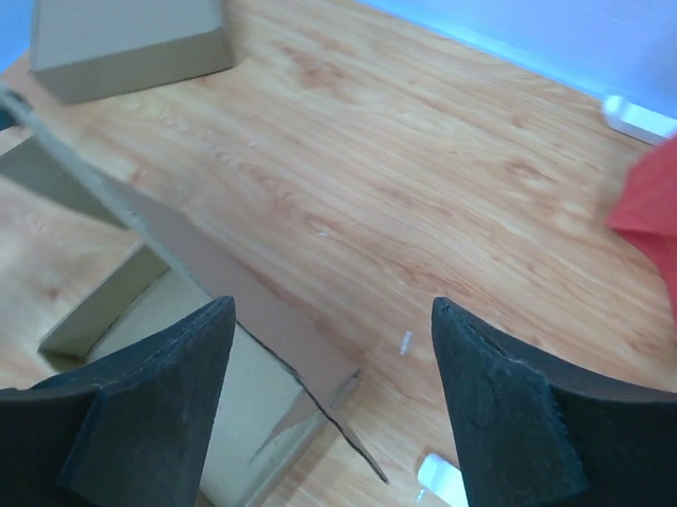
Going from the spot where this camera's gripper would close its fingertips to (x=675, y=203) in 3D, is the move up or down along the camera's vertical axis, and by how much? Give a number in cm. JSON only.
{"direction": "up", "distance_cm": 6.1}

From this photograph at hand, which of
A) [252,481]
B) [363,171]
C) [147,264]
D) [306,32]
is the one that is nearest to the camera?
[252,481]

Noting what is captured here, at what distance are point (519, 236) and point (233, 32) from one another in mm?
512

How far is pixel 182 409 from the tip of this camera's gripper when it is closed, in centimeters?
6.1

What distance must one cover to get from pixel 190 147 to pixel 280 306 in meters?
0.279

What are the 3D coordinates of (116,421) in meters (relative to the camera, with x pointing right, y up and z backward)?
(-0.038, -0.030, -0.071)

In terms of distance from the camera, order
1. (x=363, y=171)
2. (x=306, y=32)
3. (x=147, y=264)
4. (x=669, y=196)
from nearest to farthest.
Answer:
(x=669, y=196) → (x=147, y=264) → (x=363, y=171) → (x=306, y=32)

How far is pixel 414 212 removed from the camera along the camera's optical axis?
19.38 inches

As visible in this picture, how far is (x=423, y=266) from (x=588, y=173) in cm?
23.6

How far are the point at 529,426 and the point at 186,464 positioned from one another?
0.268 feet

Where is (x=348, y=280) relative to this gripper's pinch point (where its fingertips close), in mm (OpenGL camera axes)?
(21, -14, -319)

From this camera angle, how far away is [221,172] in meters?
0.534

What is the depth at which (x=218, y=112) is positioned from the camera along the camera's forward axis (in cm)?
57.0

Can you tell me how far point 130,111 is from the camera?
58.3 cm

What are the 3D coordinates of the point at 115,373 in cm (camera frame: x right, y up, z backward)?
(-4.3, -2.4, -8.0)

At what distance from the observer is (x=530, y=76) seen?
55.3cm

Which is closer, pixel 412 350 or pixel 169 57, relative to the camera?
pixel 412 350

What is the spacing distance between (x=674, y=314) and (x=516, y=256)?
0.540 feet

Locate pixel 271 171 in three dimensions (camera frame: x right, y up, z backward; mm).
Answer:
(-83, 102, -529)

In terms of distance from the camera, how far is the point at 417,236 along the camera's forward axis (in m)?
0.482

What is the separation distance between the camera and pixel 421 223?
487mm

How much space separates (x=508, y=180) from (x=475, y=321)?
432 mm

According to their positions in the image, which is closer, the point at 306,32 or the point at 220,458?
the point at 220,458

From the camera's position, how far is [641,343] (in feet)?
1.374

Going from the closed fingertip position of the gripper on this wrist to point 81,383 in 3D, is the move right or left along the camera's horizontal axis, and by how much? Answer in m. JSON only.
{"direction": "left", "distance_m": 0.039}

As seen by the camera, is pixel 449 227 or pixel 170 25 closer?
pixel 449 227

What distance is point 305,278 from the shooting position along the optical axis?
0.472m
